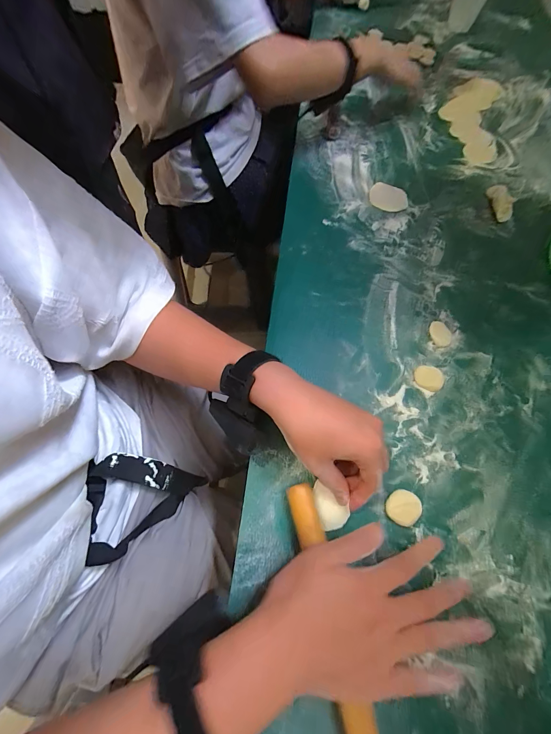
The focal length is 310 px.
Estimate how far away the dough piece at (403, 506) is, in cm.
32.6
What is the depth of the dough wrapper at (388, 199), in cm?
51.9
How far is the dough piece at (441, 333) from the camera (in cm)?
41.7
